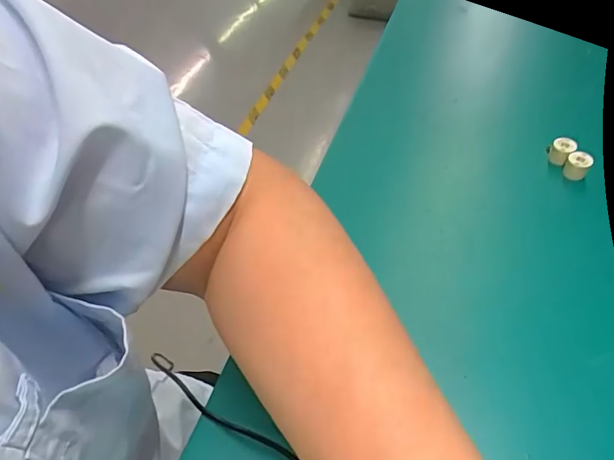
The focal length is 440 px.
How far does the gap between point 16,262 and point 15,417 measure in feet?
0.188

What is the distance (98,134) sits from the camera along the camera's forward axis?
0.510 feet

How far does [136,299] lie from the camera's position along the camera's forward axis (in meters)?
0.207

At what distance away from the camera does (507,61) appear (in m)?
0.816

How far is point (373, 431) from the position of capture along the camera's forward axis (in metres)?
0.167

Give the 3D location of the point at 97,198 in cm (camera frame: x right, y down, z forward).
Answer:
(-8.3, -1.2, 17.3)

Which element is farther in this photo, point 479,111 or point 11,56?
point 479,111

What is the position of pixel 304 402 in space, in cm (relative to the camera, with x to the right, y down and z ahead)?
(-0.1, 7.3, 18.4)

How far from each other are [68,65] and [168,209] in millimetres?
66

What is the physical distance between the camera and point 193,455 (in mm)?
277

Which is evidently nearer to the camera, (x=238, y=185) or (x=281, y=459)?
(x=238, y=185)

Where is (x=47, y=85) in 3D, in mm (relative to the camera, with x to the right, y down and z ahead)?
(-95, -53, 160)

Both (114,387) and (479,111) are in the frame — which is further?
(479,111)

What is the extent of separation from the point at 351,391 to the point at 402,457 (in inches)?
1.20

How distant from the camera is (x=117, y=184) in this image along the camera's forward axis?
0.170 metres

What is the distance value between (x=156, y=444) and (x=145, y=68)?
248 mm

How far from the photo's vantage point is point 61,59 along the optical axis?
16.5cm

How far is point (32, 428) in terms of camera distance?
160mm

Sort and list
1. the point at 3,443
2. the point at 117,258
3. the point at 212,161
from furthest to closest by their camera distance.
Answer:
the point at 212,161, the point at 117,258, the point at 3,443

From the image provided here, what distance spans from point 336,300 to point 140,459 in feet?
0.571

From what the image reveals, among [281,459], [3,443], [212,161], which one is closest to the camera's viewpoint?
[3,443]

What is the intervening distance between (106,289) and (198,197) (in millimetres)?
59

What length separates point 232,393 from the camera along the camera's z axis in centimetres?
29.8
